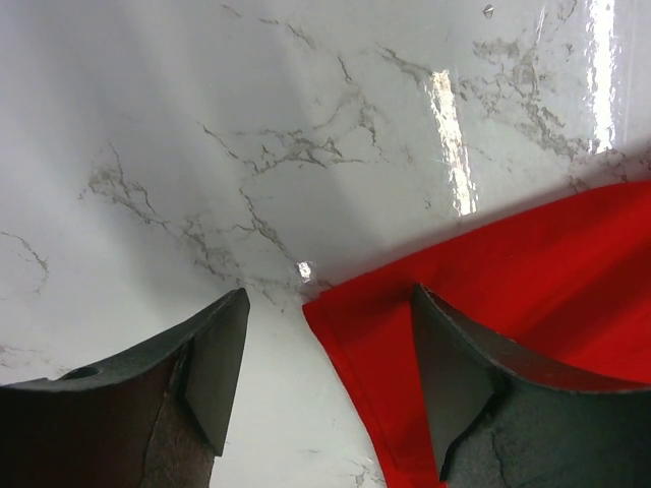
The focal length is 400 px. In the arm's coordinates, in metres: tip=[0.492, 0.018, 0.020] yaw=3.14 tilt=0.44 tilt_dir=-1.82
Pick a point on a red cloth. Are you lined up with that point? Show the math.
Red cloth: at (554, 275)
Where the gripper would land: (325, 286)
Offset right in the picture ≈ 0.091 m
Offset up in the picture ≈ 0.002 m
Picture right, in the arm's axes = (cos(yaw), sin(yaw)) = (cos(3.14), sin(3.14)) = (-1.000, 0.002)
Picture up, in the arm's axes = (-sin(yaw), cos(yaw)) = (-0.002, -1.000)
Move = offset right × picture right + offset up × picture up = 0.091 × (-1.000, 0.002) + 0.002 × (-0.002, -1.000) = (-0.091, -0.002) m
Target = tip + move = (0.492, 0.018) + (-0.091, -0.002) = (0.401, 0.016) m
Length of the move = √((-0.091)² + (-0.002)²) = 0.091 m
Lined up (within 0.02 m)? 0.091 ≥ 0.02, so no
